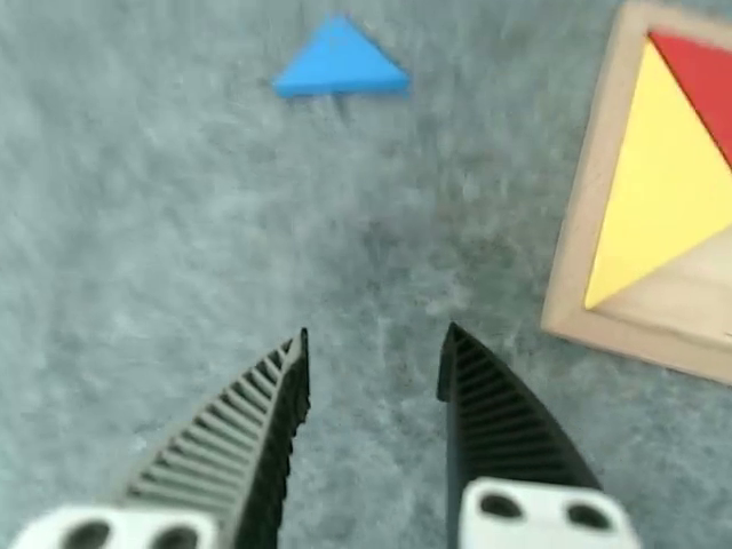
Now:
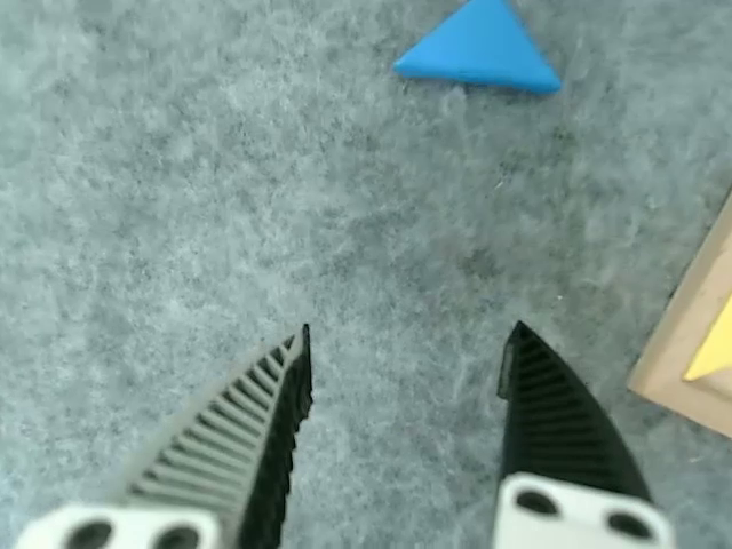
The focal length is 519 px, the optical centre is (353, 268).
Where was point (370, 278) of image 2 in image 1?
[288, 267]
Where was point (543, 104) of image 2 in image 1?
[403, 98]
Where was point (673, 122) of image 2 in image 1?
[517, 96]
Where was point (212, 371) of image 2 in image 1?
[160, 373]
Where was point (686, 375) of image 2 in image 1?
[585, 305]
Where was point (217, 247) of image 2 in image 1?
[153, 261]
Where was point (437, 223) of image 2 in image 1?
[338, 210]
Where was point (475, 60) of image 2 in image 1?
[337, 73]
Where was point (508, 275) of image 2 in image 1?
[407, 243]
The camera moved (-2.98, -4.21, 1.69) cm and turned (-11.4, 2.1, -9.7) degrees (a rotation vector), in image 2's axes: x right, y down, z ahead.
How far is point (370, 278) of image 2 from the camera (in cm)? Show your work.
Same point in image 1: (288, 267)
Lens distortion: small
With the camera's turn undone = (288, 267) rotated by (11.4, -2.1, 9.7) degrees = (277, 149)
Disparity in y = 149 - 278 = -129 px
Pixels from centre = 149 - 268 = -119 px
Depth = (focal length · move down - pixels from centre · move ahead) / disparity = (519 · (-4.21) - (-119) · 1.69) / (-129) = (-2184.99 - (-201.11)) / (-129) = -1983.88 / (-129) = 15.4 cm
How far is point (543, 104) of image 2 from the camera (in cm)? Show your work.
Same point in image 1: (403, 98)
Lens distortion: small
With the camera's turn undone = (403, 98) rotated by (11.4, -2.1, 9.7) degrees = (427, -14)
Disparity in y = -14 - 104 = -118 px
Pixels from centre = -14 - 268 = -282 px
Depth = (focal length · move down - pixels from centre · move ahead) / disparity = (519 · (-4.21) - (-282) · 1.69) / (-118) = (-2184.99 - (-476.58)) / (-118) = -1708.41 / (-118) = 14.5 cm
